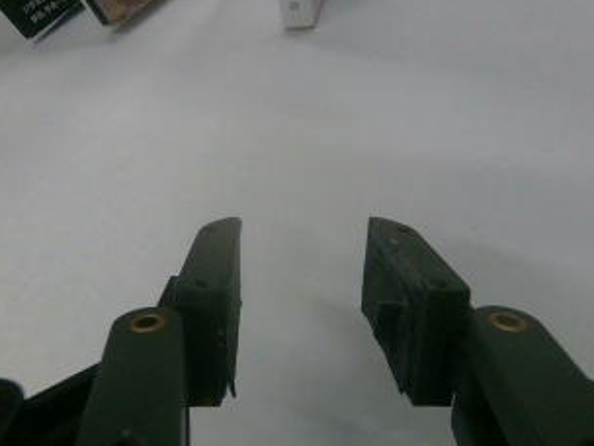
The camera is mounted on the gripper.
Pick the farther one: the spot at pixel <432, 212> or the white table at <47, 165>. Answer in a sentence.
Of the spot at pixel <432, 212> and the white table at <47, 165>, the one with the larger depth is the white table at <47, 165>.
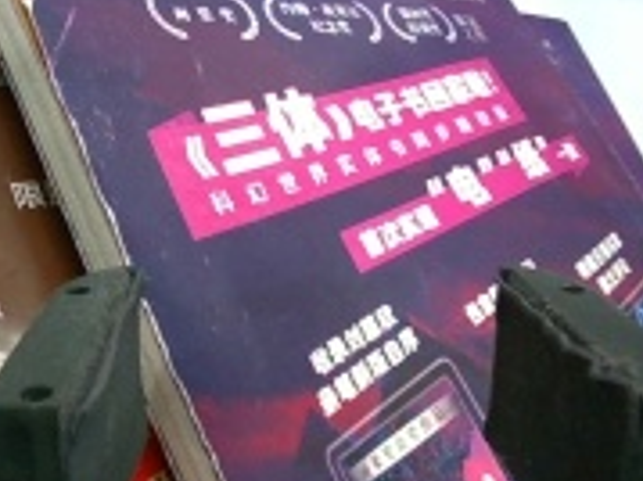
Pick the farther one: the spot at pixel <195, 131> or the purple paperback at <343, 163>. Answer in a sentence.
Of the spot at pixel <195, 131> and the purple paperback at <343, 163>, the one with the larger depth is the purple paperback at <343, 163>.
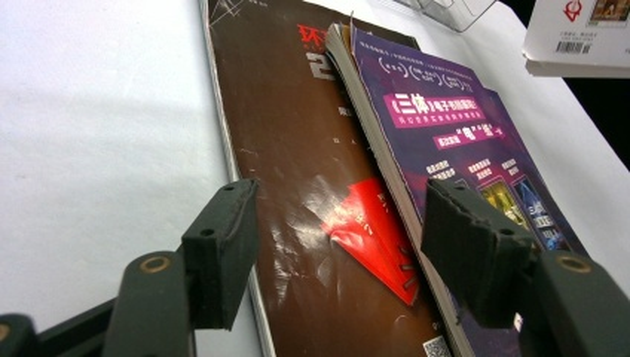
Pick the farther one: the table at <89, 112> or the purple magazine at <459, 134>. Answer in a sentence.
Of the table at <89, 112> and the purple magazine at <459, 134>, the one with the larger depth is the purple magazine.
